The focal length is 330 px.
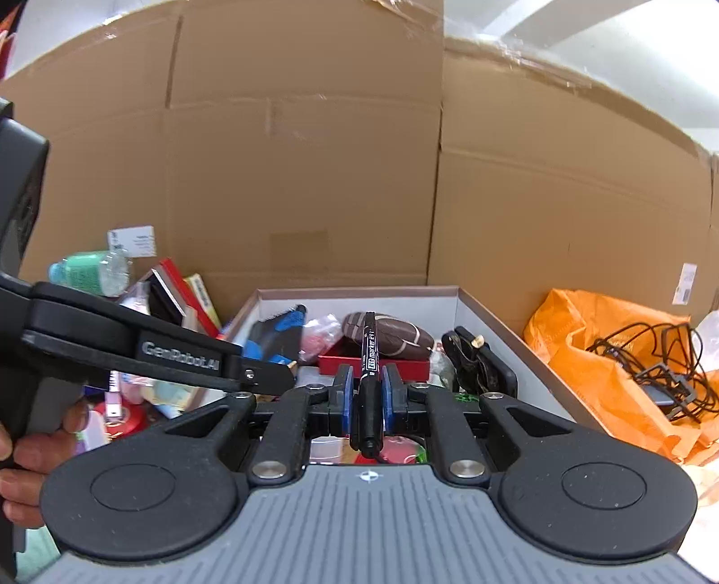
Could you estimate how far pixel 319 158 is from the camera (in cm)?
36.6

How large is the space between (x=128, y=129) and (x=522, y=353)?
52.5 cm

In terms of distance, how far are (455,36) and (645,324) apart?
51.0 cm

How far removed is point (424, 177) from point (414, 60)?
0.500 ft

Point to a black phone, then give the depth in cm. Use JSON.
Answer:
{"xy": [480, 363], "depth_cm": 29.7}

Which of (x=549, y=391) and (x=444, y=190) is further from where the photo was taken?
(x=444, y=190)

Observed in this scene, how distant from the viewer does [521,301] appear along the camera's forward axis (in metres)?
0.448

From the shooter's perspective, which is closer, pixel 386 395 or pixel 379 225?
pixel 386 395

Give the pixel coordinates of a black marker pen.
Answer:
(369, 382)

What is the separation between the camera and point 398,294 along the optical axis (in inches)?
16.73

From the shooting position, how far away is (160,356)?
0.291 feet

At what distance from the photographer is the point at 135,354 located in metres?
0.081

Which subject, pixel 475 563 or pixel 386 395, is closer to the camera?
pixel 475 563

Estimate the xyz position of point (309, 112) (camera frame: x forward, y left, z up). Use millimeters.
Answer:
(345, 69, 207)

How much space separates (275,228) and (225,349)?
0.295m

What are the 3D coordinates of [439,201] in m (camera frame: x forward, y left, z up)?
(0.400, -0.087, 0.110)

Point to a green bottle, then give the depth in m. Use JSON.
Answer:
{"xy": [89, 269], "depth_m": 0.308}

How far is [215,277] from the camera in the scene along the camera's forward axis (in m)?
0.396

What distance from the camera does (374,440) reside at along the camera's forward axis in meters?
0.103

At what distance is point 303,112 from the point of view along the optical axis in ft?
1.130
